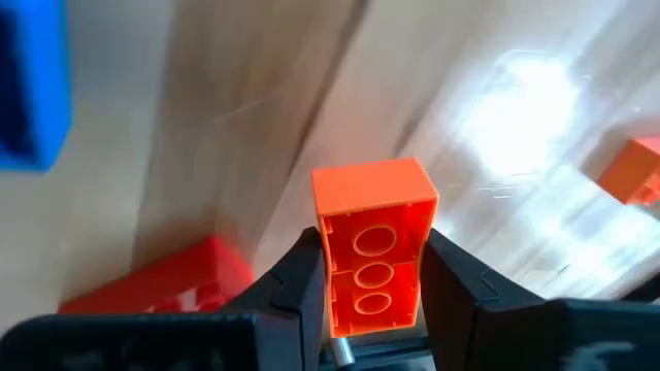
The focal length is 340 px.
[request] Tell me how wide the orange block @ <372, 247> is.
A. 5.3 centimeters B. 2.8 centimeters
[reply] B
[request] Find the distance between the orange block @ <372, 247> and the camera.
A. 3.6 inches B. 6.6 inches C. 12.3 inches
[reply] A
